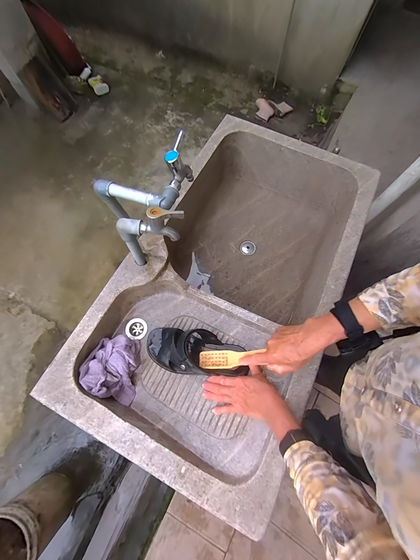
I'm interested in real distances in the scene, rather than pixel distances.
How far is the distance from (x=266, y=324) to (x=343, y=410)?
0.223 metres

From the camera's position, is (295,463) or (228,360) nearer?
(295,463)

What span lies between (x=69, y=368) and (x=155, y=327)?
0.707 ft

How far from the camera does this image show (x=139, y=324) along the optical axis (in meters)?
0.634

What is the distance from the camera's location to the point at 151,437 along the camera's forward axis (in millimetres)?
459

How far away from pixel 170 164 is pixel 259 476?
0.629 meters

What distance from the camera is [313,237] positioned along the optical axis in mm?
853

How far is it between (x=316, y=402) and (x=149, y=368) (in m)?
1.025

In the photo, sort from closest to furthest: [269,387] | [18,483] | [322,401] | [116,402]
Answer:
[269,387] → [116,402] → [322,401] → [18,483]

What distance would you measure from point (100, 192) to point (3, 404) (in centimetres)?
177.8

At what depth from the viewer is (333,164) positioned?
718mm

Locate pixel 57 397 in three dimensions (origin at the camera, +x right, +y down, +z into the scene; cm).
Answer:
(-33.2, 25.5, 47.8)

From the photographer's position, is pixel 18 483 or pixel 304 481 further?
pixel 18 483

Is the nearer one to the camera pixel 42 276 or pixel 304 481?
pixel 304 481

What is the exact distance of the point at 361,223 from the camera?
0.639 metres

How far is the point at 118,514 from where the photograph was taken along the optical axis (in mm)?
1308

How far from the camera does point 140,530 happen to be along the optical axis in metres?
1.212

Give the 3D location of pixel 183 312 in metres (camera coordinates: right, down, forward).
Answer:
(-0.076, 0.093, 0.628)

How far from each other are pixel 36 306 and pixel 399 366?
6.467ft

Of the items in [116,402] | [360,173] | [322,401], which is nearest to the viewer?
[116,402]

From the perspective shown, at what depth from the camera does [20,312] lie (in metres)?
1.586

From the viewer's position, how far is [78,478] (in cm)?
128.5

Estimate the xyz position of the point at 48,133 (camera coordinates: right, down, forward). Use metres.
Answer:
(-1.469, -1.331, 2.000)
